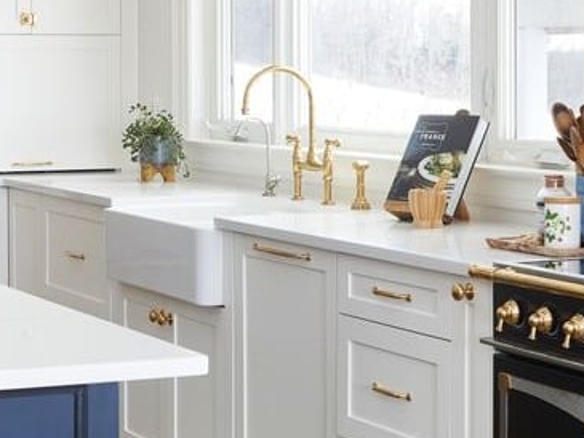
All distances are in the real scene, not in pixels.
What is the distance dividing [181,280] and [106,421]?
2.17 meters

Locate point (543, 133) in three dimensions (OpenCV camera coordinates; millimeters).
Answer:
(647, -222, 4651)

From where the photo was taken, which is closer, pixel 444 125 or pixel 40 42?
pixel 444 125

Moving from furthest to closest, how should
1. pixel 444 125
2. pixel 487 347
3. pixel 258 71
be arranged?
pixel 258 71 → pixel 444 125 → pixel 487 347

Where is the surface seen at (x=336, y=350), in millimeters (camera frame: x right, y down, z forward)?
(107, 317, 4314)

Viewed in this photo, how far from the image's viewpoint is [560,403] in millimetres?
3465

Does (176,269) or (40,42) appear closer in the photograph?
(176,269)

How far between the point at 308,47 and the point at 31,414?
10.6 feet

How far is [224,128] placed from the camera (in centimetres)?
616

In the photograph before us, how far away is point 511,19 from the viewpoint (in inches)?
185

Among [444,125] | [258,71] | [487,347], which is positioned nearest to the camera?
[487,347]

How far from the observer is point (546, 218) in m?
3.92

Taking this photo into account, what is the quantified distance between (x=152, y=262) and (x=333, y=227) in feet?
2.47

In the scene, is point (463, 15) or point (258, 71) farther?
point (258, 71)

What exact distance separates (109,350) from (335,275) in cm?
169

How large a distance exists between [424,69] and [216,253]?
87 cm

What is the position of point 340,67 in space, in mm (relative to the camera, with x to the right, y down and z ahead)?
(151, -477, 5624)

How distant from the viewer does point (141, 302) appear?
5293 millimetres

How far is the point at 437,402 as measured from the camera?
393 cm

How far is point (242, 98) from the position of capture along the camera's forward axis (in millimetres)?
6110

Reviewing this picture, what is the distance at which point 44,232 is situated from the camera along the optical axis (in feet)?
20.1

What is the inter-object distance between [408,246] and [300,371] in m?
0.60

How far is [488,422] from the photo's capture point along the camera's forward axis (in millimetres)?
3760
